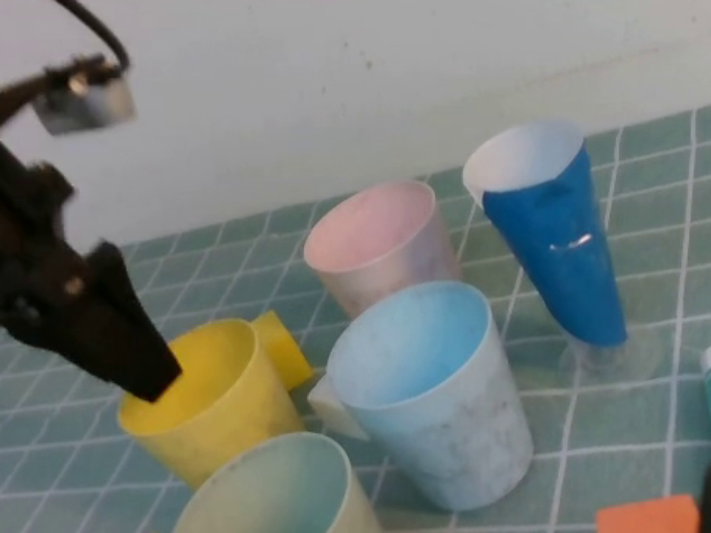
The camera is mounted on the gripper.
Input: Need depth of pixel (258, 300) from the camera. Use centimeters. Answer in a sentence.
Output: The depth of pixel (258, 300) is 63.0cm.
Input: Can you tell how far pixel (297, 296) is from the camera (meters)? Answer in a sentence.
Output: The distance between the lens and pixel (297, 296) is 0.612m.
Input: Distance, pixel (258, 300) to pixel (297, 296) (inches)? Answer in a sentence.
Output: Pixel (297, 296) lies at a distance from pixel (258, 300) of about 1.3in.
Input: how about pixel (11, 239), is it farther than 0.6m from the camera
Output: no
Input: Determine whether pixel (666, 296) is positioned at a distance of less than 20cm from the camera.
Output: no
